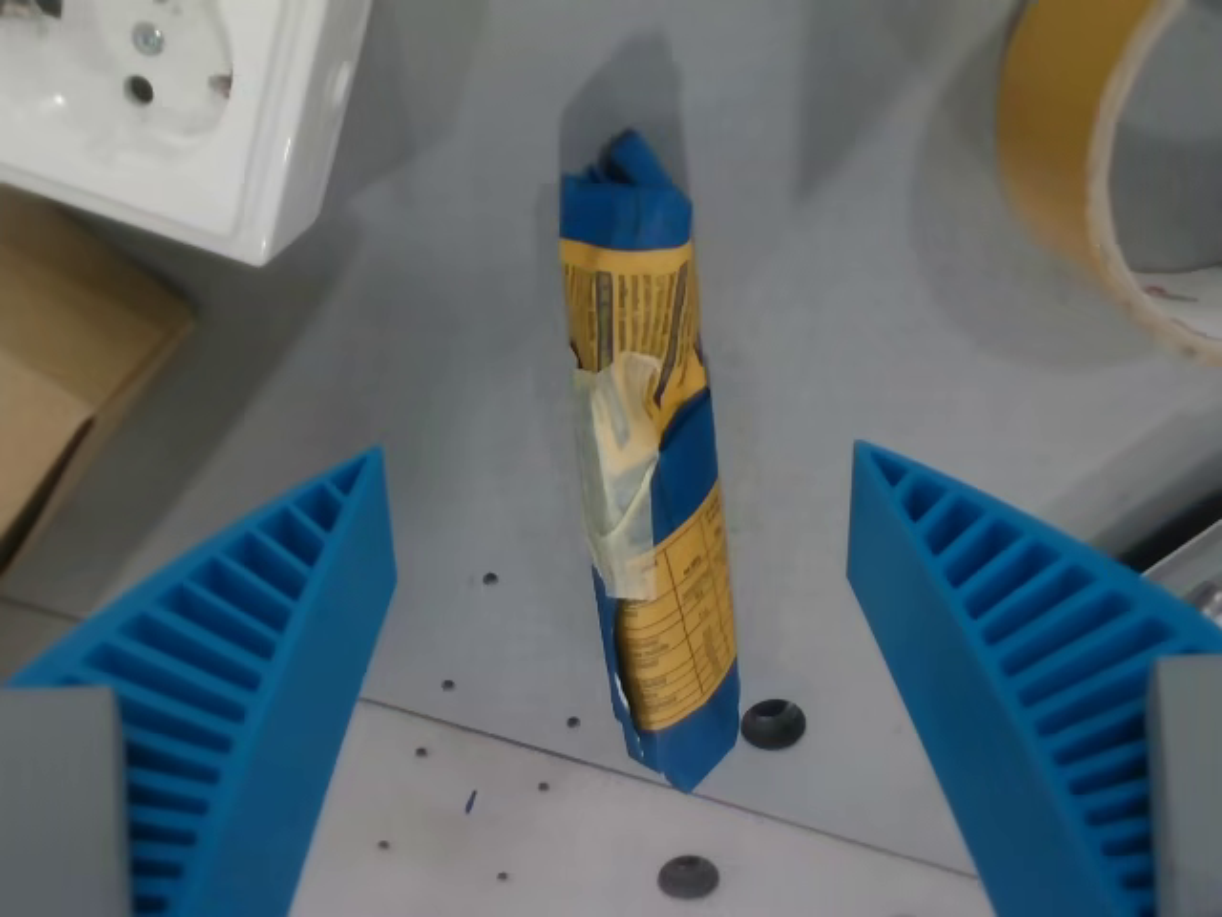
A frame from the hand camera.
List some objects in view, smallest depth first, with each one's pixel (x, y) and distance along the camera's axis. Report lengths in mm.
yellow tape roll: [1070, 71]; 213 mm
brown cardboard box: [84, 329]; 225 mm
blue and yellow wrapper: [655, 528]; 253 mm
black metal object: [776, 725]; 320 mm
black metal object: [684, 877]; 345 mm

